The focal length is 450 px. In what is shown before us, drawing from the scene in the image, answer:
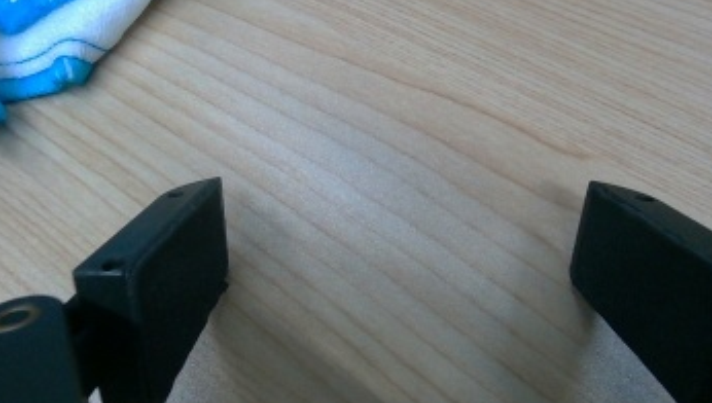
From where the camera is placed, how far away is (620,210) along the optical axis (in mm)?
76

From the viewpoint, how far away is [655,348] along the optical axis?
71 mm

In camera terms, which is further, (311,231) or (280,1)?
(280,1)

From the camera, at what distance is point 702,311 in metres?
0.062

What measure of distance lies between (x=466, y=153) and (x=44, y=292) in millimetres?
106

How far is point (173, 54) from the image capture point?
132 mm

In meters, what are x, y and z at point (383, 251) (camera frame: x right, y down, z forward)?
(0.006, 0.012, 0.105)

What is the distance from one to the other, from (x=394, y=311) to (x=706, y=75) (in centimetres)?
11.5

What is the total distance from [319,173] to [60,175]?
0.067 meters

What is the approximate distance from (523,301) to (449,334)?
1.9 cm

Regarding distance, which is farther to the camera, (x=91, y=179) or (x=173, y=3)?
(x=173, y=3)

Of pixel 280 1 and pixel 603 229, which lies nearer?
pixel 603 229

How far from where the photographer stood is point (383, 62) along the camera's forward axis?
0.130m

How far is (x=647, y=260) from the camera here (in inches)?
2.79

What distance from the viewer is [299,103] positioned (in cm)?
12.4

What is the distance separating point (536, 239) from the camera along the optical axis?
106mm

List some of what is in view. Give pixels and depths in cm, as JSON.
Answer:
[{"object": "cloth", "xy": [31, 3], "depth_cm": 12.6}]

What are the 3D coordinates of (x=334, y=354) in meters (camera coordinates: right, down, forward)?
(-0.005, 0.032, 0.095)
